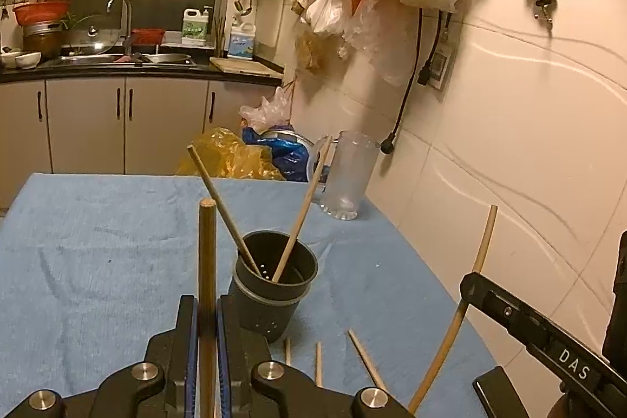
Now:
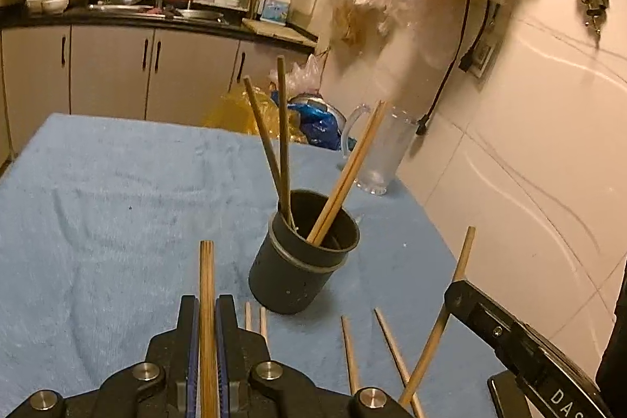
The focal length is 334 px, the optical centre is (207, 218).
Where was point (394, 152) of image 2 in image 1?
[361, 176]
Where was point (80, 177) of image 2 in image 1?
[63, 235]
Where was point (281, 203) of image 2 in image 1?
[240, 250]
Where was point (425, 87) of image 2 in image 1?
[388, 106]
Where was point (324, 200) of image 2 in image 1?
[286, 238]
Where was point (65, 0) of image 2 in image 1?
[38, 54]
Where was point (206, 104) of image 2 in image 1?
[182, 147]
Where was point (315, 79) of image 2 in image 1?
[284, 110]
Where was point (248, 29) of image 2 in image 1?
[216, 68]
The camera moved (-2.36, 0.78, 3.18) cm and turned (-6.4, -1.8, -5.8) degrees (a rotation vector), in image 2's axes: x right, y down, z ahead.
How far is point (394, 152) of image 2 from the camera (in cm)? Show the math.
Same point in image 1: (361, 176)
Lens distortion: too large to triangulate
Estimated depth ≈ 50.3 cm
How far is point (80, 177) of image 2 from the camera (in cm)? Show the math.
Same point in image 1: (63, 235)
Lens distortion: too large to triangulate
Estimated depth ≈ 42.7 cm
